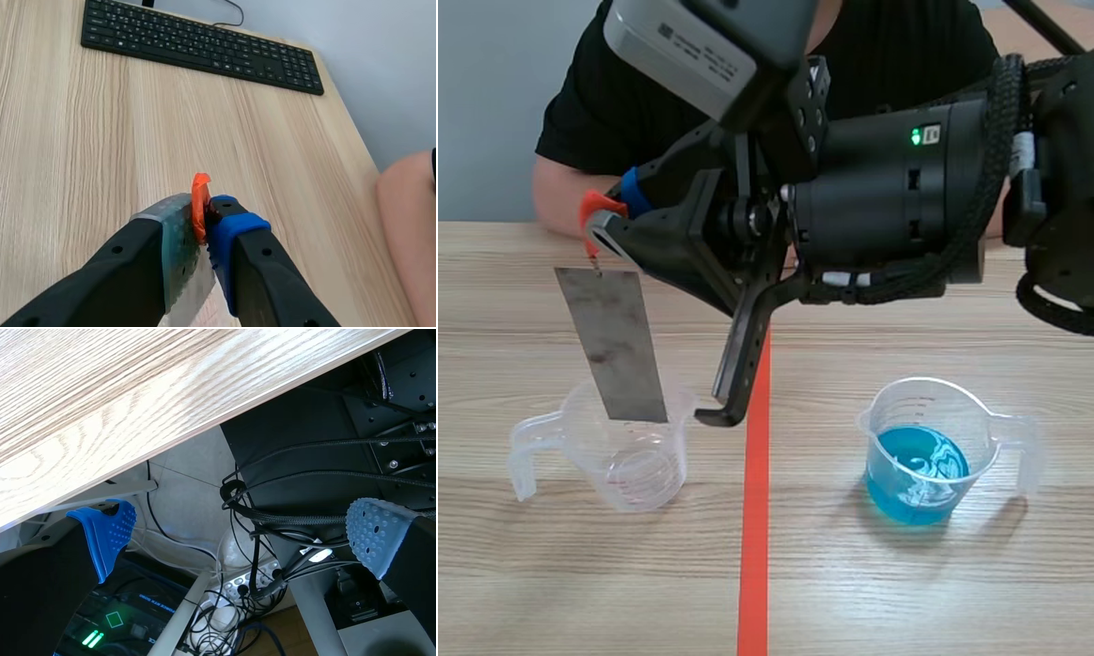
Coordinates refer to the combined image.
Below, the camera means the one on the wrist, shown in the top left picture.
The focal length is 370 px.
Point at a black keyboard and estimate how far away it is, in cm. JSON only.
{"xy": [200, 42], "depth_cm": 60.8}
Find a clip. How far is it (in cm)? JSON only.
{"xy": [200, 207], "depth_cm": 12.7}
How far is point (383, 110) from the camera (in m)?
0.762
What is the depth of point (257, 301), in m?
0.083
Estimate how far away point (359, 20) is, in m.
0.686
